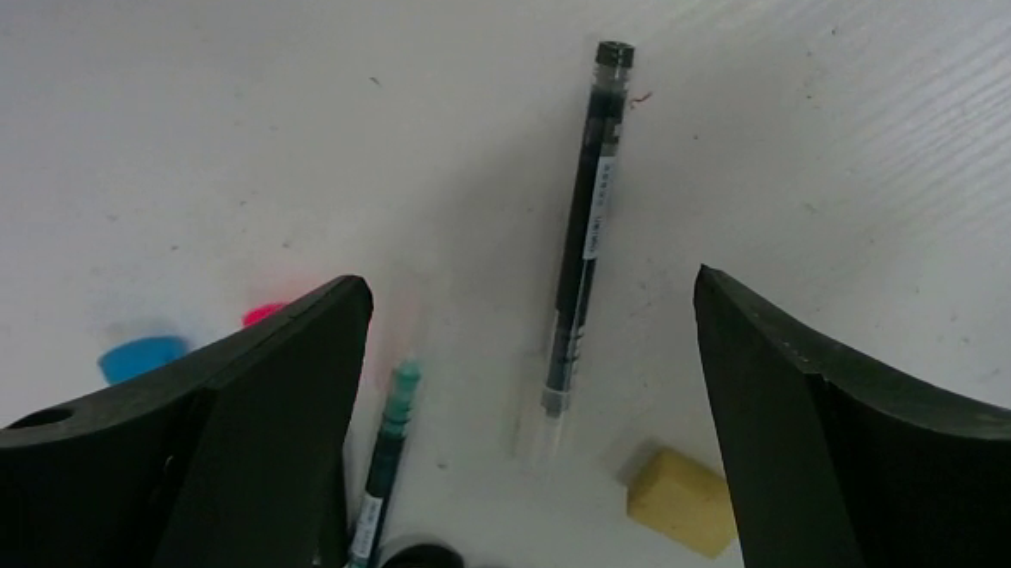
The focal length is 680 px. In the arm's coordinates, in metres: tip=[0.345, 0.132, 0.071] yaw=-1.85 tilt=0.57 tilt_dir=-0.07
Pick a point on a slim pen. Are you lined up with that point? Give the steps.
Slim pen: pixel (586, 221)
Where the gripper would land: (558, 217)
Gap right in the picture ≈ 0.009 m
Gap up in the picture ≈ 0.002 m
Picture right, in the arm's axes = (cos(yaw), sin(yaw)) = (cos(-1.85), sin(-1.85)) = (-0.276, -0.961)
Picture up, in the arm's axes = (-sin(yaw), cos(yaw)) = (0.961, -0.276)
Move = gap right * picture right + gap up * picture up = 0.009 * (-0.276, -0.961) + 0.002 * (0.961, -0.276) = (-0.001, -0.009) m
Target = tip + move = (0.345, 0.132) + (-0.001, -0.009) = (0.344, 0.123) m
Length of the move = sqrt((-0.001)^2 + (-0.009)^2) = 0.009 m
Lined up (within 0.02 m)? 0.009 < 0.02, so yes
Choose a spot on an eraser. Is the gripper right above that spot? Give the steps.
Eraser: pixel (682, 501)
Where the gripper would land: (558, 217)
Gap right in the picture ≈ 0.038 m
Gap up in the picture ≈ -0.093 m
Picture right, in the arm's axes = (cos(yaw), sin(yaw)) = (cos(-1.85), sin(-1.85)) = (-0.276, -0.961)
Picture up, in the arm's axes = (-sin(yaw), cos(yaw)) = (0.961, -0.276)
Move = gap right * picture right + gap up * picture up = 0.038 * (-0.276, -0.961) + (-0.093) * (0.961, -0.276) = (-0.100, -0.011) m
Target = tip + move = (0.345, 0.132) + (-0.100, -0.011) = (0.245, 0.121) m
Length of the move = sqrt((-0.100)^2 + (-0.011)^2) = 0.101 m
Lined up (within 0.02 m)? 0.101 >= 0.02, so no
